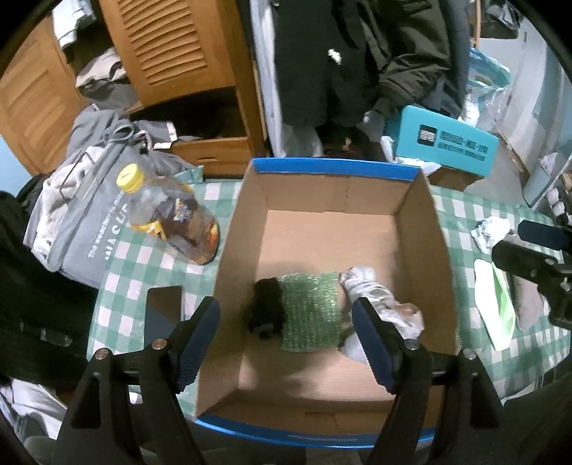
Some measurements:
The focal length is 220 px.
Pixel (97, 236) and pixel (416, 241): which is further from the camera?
Pixel (97, 236).
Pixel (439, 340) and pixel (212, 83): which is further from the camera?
Pixel (212, 83).
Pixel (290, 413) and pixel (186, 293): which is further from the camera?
Pixel (186, 293).
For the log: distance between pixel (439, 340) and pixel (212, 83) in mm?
About 758 mm.
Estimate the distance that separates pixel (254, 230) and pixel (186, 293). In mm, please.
About 153 mm.
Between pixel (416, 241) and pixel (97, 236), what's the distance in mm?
About 573 mm.
